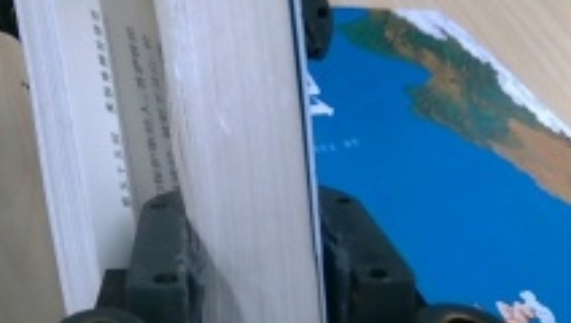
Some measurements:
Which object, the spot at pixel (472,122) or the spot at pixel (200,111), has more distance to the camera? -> The spot at pixel (472,122)
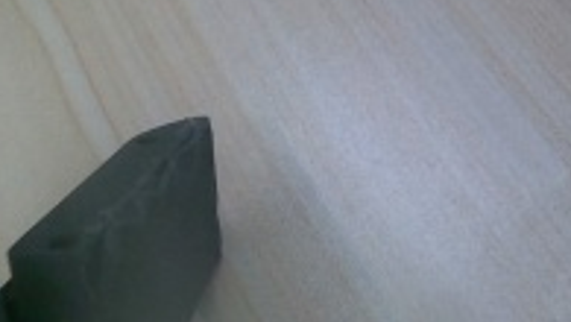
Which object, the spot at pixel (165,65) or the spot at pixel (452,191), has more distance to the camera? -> The spot at pixel (165,65)
